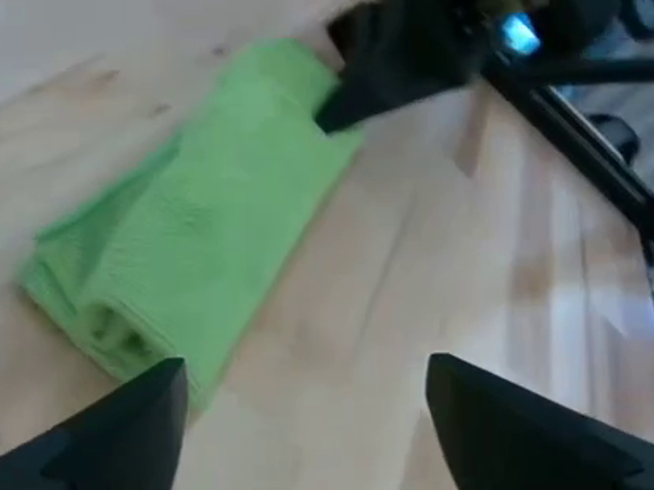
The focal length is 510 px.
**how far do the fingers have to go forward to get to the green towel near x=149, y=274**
0.078 meters

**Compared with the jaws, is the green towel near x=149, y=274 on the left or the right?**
Left

